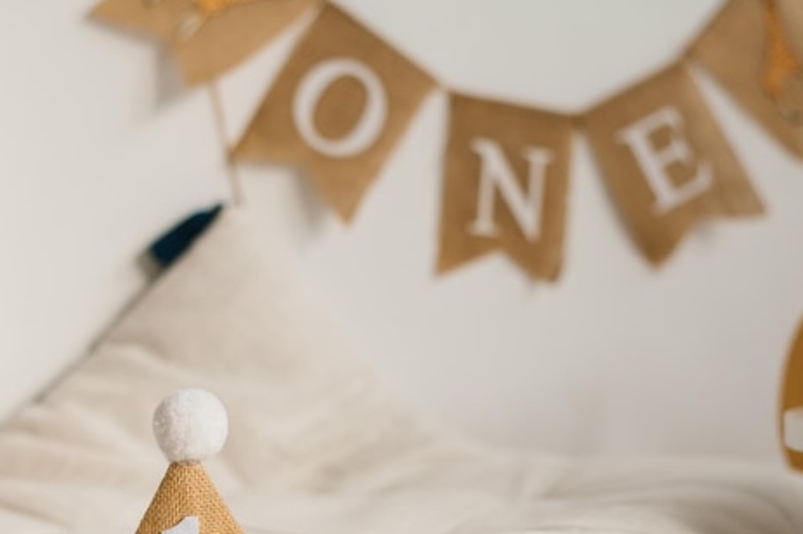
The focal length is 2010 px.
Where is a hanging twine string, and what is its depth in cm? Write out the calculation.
Pixel: (226, 143)
Endpoints: (212, 80), (240, 205)
Size in the image = sqrt((240 - 212)**2 + (205 - 80)**2) = 128 px
Physical size ~ 11.7 cm
Distance = focal length * physical size / size in the image = 2010 * 11.7 / 128 = 183.7 cm
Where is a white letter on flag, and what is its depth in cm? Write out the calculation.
Pixel: (665, 158)
Endpoints: (644, 118), (685, 200)
Size in the image = sqrt((685 - 644)**2 + (200 - 118)**2) = 92 px
Physical size ~ 9.2 cm
Distance = focal length * physical size / size in the image = 2010 * 9.2 / 92 = 201.0 cm
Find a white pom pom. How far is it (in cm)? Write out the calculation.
Pixel: (189, 425)
Endpoints: (158, 442), (224, 408)
Size in the image = sqrt((224 - 158)**2 + (442 - 408)**2) = 74 px
Physical size ~ 4.3 cm
Distance = focal length * physical size / size in the image = 2010 * 4.3 / 74 = 116.8 cm
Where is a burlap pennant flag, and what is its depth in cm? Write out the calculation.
Pixel: (337, 108)
Endpoints: (304, 167), (377, 37)
Size in the image = sqrt((377 - 304)**2 + (167 - 37)**2) = 149 px
Physical size ~ 14.0 cm
Distance = focal length * physical size / size in the image = 2010 * 14.0 / 149 = 188.9 cm
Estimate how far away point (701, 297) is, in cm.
207.4
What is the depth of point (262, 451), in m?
1.713
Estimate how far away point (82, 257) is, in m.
1.758
